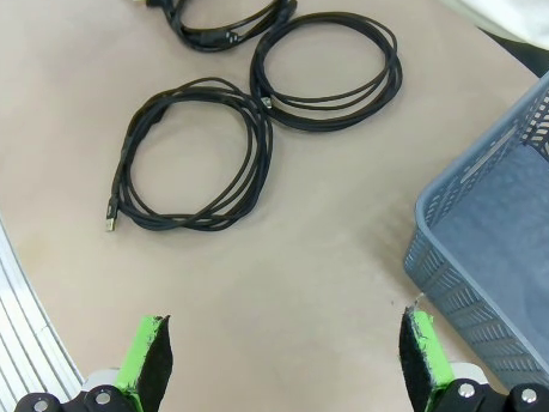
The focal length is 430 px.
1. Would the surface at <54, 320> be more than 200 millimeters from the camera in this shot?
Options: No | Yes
Yes
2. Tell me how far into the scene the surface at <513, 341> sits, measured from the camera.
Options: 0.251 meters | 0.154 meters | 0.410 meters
0.251 meters
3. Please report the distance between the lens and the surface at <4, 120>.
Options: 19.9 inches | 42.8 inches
19.9 inches
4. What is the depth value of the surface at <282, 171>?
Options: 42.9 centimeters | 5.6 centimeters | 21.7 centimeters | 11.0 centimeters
42.9 centimeters
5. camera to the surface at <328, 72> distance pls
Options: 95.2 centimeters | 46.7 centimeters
46.7 centimeters
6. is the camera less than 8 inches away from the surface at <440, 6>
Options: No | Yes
No
